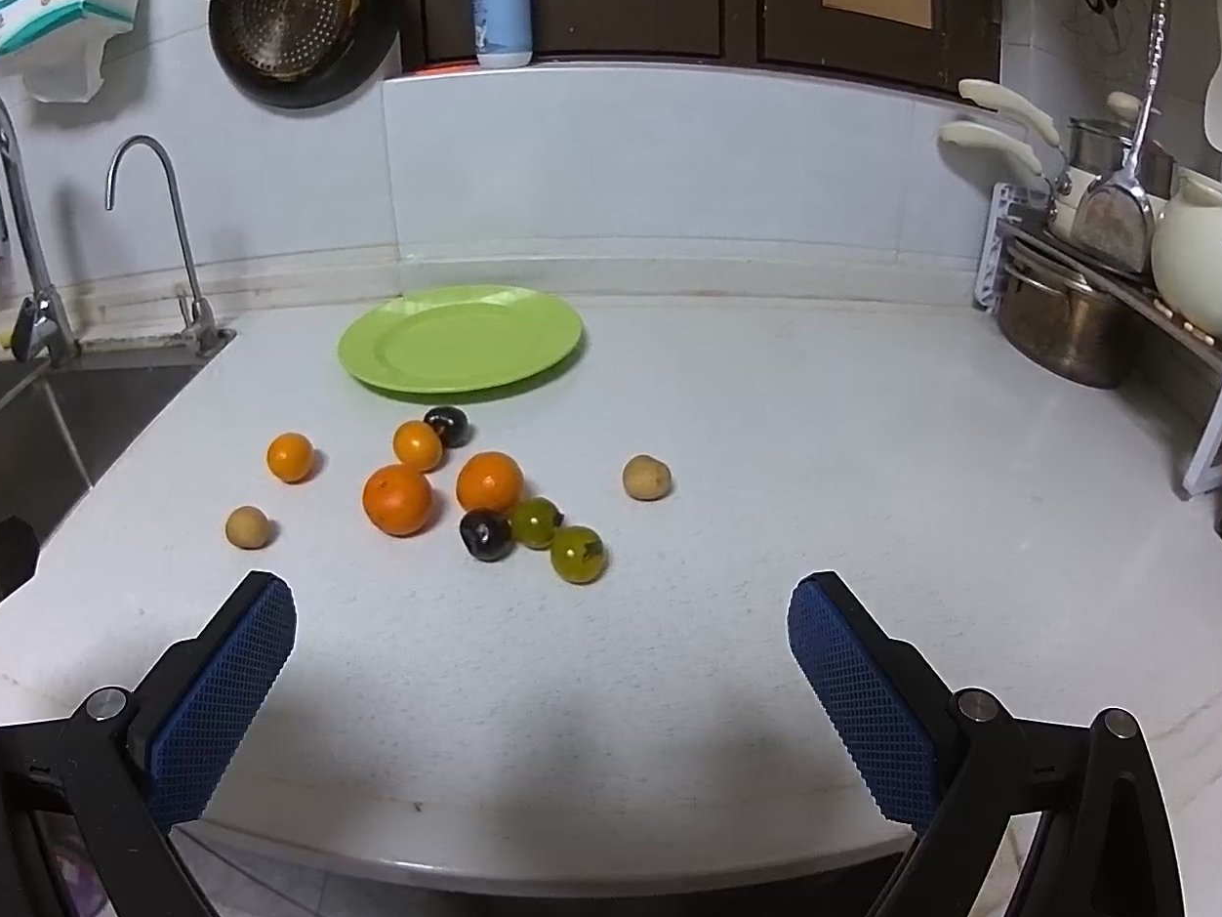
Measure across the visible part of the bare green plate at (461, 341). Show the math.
True size ≈ 22.2 cm
Edges: (336, 350), (585, 336)
Size in the image = √((585 − 336)² + (350 − 336)²) = 249 px
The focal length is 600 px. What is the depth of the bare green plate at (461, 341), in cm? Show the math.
Depth = focal length × true size / size in the image = 600 × 22.2 / 249 = 53.5 cm
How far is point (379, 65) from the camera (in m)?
0.547
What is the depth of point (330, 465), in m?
0.402
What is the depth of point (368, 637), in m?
0.276
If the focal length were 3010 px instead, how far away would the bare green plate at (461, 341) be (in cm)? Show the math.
Depth = focal length × true size / size in the image = 3010 × 22.2 / 249 = 268.4 cm
